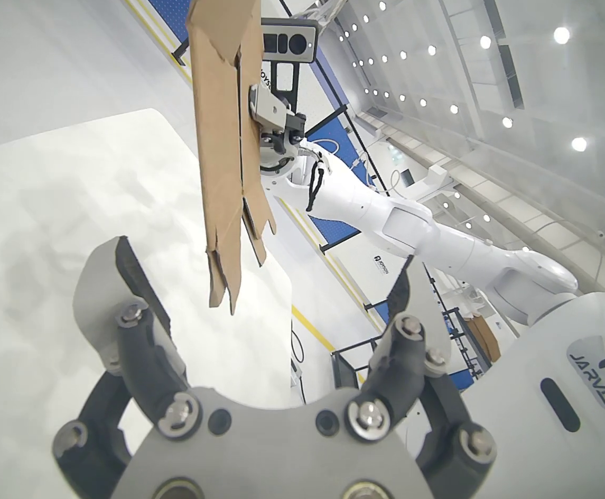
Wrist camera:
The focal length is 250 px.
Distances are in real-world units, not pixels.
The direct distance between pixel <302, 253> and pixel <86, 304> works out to 2.877 meters.
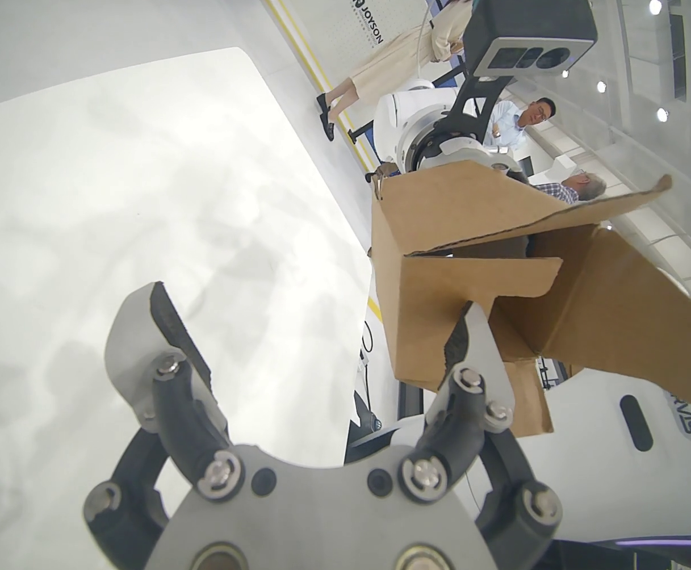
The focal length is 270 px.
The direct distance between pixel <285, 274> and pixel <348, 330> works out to 0.210 meters.
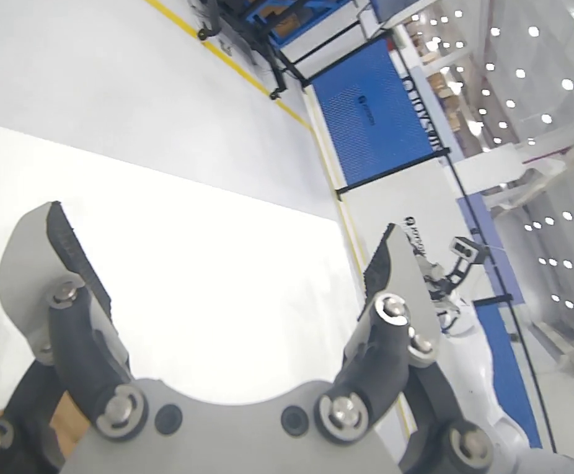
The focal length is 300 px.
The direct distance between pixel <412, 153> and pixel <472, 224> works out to 0.875 meters.
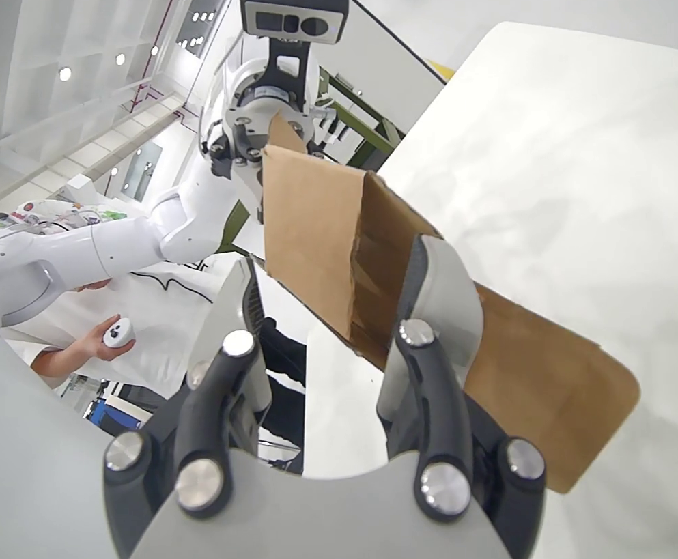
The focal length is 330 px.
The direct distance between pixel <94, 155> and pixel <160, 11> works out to 2.940 meters.
